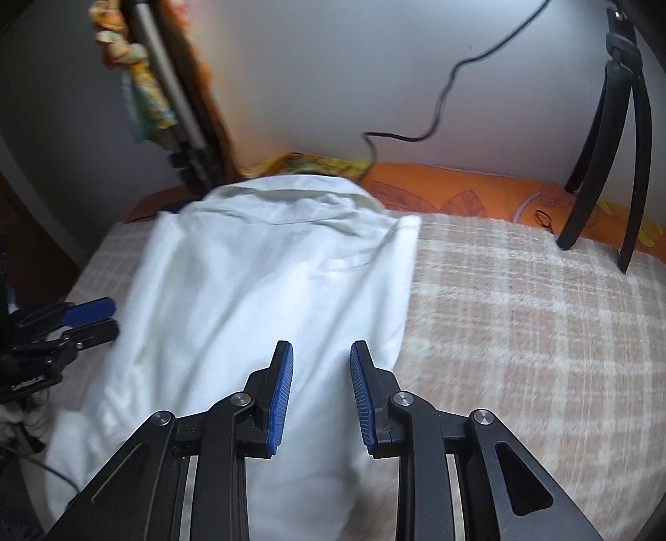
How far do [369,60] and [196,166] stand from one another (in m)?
0.229

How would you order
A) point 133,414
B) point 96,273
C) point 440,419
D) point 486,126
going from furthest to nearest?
point 96,273 > point 486,126 > point 133,414 > point 440,419

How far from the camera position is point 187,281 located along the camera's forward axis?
18.0 centimetres

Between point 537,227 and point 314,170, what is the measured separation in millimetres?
204

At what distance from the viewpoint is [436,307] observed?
143 mm

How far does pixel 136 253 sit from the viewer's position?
269 millimetres

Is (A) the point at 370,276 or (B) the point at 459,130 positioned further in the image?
(B) the point at 459,130

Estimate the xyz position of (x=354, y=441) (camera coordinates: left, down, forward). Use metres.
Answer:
(-0.010, 0.076, 0.101)

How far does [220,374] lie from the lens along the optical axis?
0.436 ft

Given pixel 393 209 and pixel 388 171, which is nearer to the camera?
pixel 393 209

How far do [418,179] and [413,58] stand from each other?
0.108m

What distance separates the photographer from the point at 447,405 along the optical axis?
0.108 metres

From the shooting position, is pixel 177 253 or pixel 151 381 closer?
pixel 151 381

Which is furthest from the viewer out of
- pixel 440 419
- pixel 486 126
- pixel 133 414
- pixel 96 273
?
pixel 96 273

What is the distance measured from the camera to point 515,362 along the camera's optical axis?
111mm

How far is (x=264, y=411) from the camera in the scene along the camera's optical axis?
69 millimetres

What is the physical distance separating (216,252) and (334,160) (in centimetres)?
14.7

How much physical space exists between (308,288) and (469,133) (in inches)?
7.59

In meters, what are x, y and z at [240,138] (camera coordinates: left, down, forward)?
(0.097, -0.142, 0.249)

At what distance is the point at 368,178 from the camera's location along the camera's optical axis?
227 millimetres

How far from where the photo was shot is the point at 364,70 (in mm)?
181

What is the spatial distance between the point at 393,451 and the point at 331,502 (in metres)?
0.059

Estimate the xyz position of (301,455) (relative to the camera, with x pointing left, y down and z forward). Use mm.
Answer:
(14, 86, 101)
